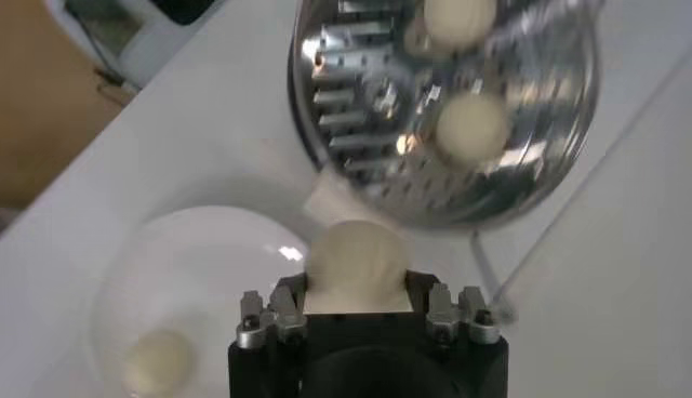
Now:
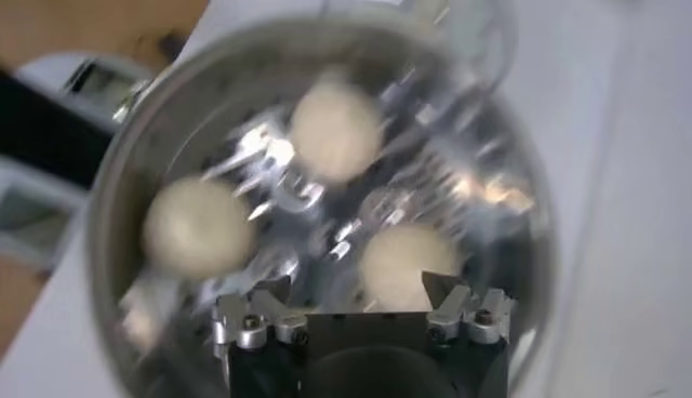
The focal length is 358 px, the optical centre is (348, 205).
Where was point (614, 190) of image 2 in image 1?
[623, 158]
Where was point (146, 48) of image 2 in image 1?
out of view
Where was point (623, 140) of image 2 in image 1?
[650, 122]
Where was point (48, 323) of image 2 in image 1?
[170, 87]
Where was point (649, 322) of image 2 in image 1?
[600, 261]
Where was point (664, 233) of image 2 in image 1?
[643, 204]
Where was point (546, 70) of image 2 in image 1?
[620, 39]
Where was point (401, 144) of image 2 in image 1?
[499, 38]
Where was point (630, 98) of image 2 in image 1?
[674, 91]
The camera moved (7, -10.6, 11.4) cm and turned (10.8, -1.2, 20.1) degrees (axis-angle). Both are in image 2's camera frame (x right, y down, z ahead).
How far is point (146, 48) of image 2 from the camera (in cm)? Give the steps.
Match in image 1: out of view, so can't triangulate
Depth by eye ≈ 121.7 cm
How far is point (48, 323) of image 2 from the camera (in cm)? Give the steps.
Match in image 1: (170, 87)
Lens distortion: small
Without the rotation = (170, 87) rotated by (-10.8, 1.2, -20.1) degrees = (167, 221)
Disparity in x = 167 - 48 = 119 px
Pixels from centre = 167 - 348 = -181 px
Depth = (focal length · move right - pixels from centre · move ahead) / disparity = (358 · 7 - (-181) · 11.4) / 119 = (2506 - (-2063.4)) / 119 = 4569.4 / 119 = 38.4 cm
